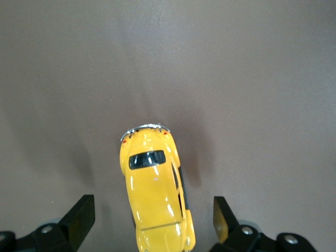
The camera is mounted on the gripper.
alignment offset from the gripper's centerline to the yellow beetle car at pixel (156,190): right 1 millimetre; up 17 millimetres
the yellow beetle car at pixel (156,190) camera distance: 142 millimetres
